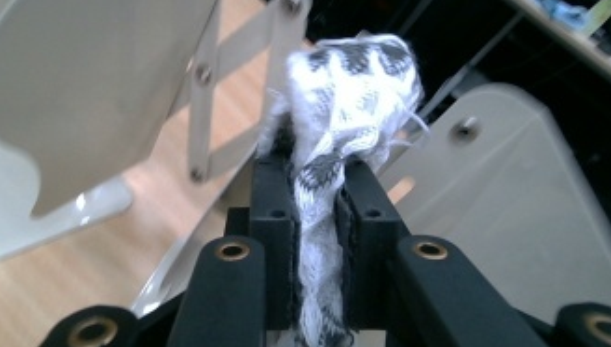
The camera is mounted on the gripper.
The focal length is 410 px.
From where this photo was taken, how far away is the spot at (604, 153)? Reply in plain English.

Close to 141.8 centimeters.

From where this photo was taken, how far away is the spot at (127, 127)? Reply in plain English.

Close to 18.2 centimeters.

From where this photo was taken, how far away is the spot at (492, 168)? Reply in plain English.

Close to 16.5 centimeters.

